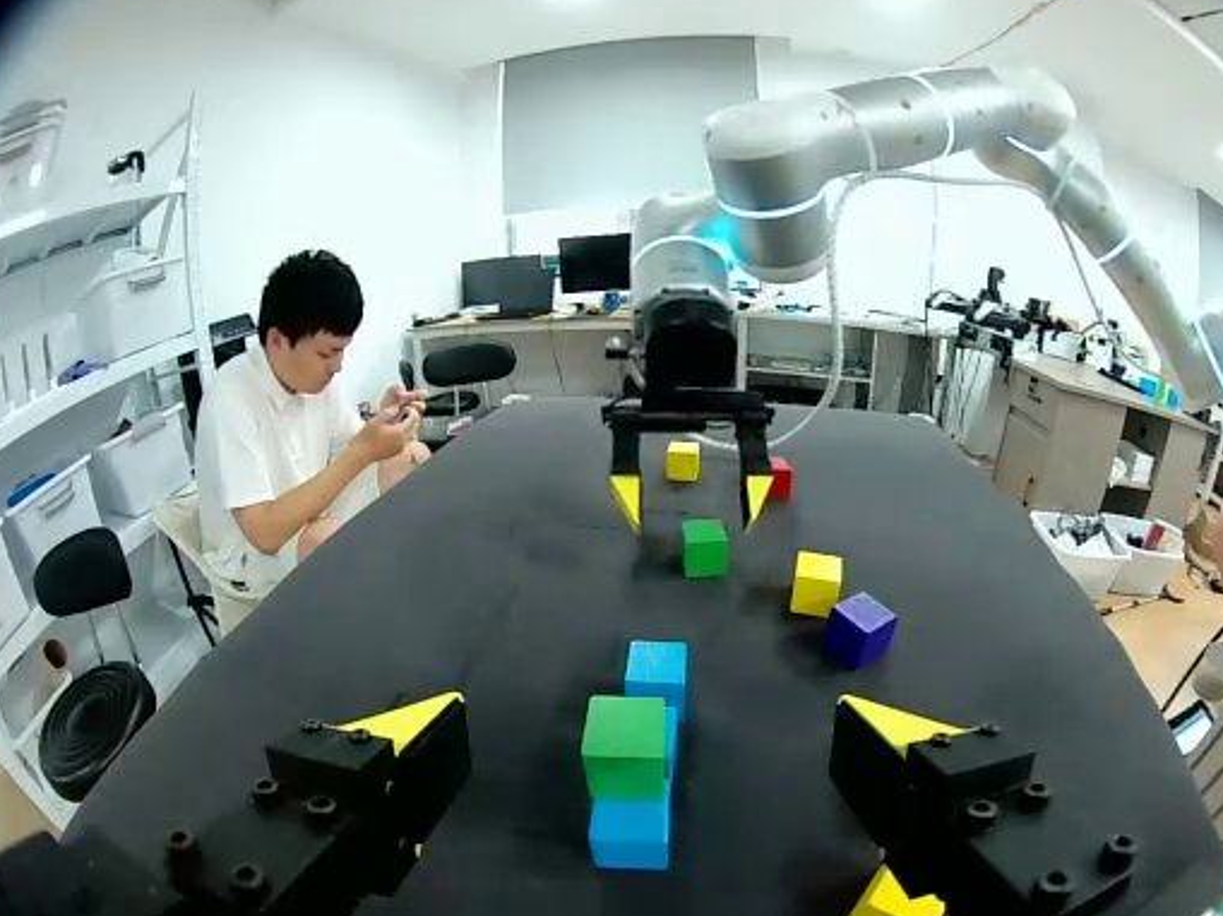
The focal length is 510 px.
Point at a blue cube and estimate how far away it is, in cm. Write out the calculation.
Location: (659, 664)
Opposite edges: (625, 679), (685, 682)
Size in pixels = sqrt((685 - 625)^2 + (682 - 679)^2) = 60 px
True size ≈ 3.0 cm
Depth = focal length * true size / size in pixels = 510 * 3.0 / 60 = 25.5 cm
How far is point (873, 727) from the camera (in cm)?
8.8
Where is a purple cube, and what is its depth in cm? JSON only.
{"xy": [861, 626], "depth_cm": 26.5}
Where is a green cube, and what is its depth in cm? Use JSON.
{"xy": [628, 724], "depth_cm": 18.1}
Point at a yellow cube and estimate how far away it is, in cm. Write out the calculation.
Location: (820, 573)
Opposite edges: (812, 613), (822, 554)
Size in pixels = sqrt((822 - 812)^2 + (613 - 554)^2) = 60 px
True size ≈ 4.0 cm
Depth = focal length * true size / size in pixels = 510 * 4.0 / 60 = 34.0 cm
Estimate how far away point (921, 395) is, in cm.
257.6
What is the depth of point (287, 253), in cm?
155.6
